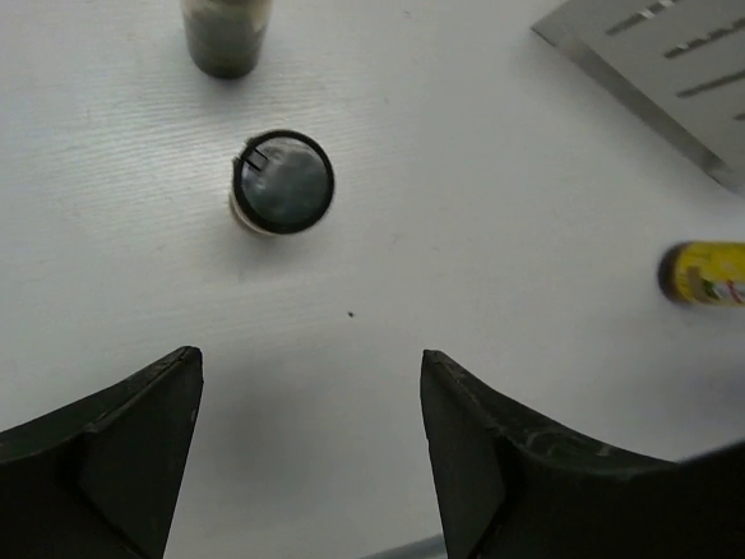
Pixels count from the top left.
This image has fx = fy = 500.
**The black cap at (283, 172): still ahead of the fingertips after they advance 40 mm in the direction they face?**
Yes

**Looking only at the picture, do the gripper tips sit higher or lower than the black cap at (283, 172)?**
The gripper tips are lower in the picture.

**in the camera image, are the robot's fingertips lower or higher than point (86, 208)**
In the camera image, the robot's fingertips appear lower than point (86, 208).

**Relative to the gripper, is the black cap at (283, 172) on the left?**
Yes

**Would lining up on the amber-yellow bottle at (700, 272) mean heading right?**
Yes

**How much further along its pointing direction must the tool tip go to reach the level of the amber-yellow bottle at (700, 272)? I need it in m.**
0.144 m ahead.

